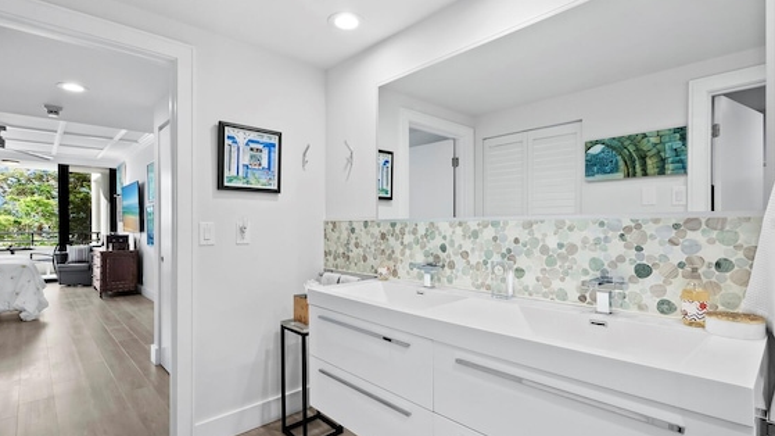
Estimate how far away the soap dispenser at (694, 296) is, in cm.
124.3
